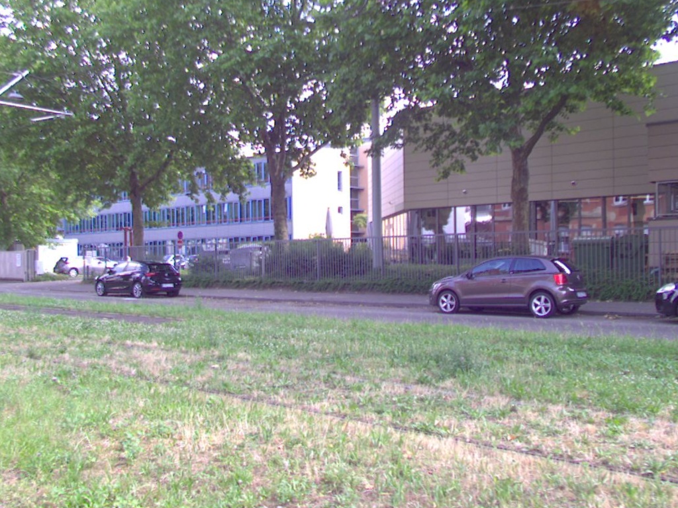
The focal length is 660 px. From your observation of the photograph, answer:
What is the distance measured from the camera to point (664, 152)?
20.5 meters

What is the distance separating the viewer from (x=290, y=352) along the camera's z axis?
29.4ft

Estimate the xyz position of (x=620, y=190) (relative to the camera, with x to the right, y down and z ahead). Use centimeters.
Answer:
(1081, -235, 2558)

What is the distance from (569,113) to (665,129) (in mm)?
3364

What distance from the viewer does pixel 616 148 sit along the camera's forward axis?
2569 centimetres

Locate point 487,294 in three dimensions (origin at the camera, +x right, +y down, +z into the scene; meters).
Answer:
(3.57, 0.94, 15.98)

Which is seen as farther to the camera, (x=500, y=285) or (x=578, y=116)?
(x=578, y=116)

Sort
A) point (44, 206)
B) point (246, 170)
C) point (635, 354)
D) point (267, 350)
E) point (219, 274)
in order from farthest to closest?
point (44, 206) → point (246, 170) → point (219, 274) → point (267, 350) → point (635, 354)

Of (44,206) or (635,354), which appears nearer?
(635,354)

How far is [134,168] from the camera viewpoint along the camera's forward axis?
3571cm

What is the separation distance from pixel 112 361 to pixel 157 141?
24.7 meters

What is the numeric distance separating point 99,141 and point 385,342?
101ft

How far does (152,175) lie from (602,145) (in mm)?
26170

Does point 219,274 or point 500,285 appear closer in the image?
point 500,285

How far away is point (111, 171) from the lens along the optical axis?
33.8m

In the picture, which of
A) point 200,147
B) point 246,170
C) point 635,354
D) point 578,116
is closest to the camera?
point 635,354

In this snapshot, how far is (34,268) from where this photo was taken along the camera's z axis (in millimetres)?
42532

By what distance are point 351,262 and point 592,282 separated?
9.30 meters

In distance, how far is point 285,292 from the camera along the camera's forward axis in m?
26.3

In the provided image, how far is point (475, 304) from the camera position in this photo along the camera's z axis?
1621 centimetres

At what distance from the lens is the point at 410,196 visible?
31.8 metres

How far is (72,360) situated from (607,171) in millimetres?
22433

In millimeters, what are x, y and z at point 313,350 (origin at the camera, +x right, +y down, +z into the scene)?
(-371, 1342, 9458)
